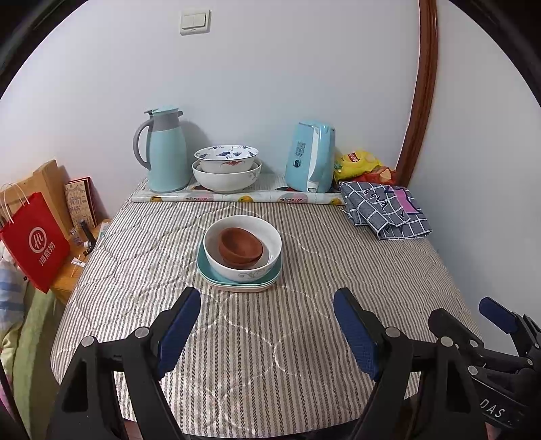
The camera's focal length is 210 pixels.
Tap the light blue kettle on its right side, camera view. Does the light blue kettle end up farther or closer, relative to the teal thermos jug? -> closer
For the quickest grab of the teal thermos jug, should the gripper parked at the left or right edge of the picture be used? -> left
